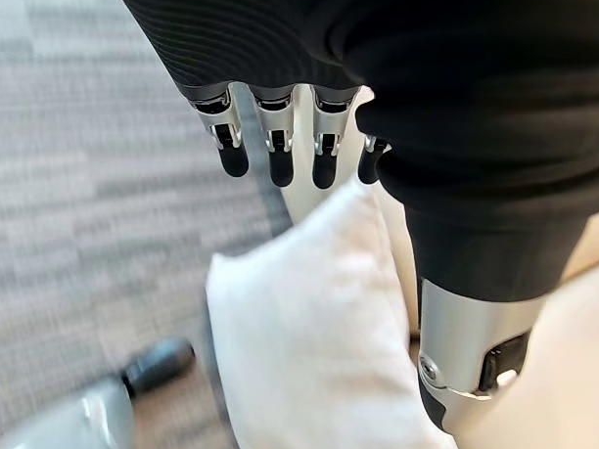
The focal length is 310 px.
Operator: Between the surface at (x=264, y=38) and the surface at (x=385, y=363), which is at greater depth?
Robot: Seen from the camera, of the surface at (x=264, y=38) and the surface at (x=385, y=363) the further one is the surface at (x=385, y=363).
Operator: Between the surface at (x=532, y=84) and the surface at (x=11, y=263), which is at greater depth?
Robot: Seen from the camera, of the surface at (x=532, y=84) and the surface at (x=11, y=263) the further one is the surface at (x=11, y=263).
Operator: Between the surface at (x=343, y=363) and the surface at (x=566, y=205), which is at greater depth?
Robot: Seen from the camera, of the surface at (x=343, y=363) and the surface at (x=566, y=205) the further one is the surface at (x=343, y=363).
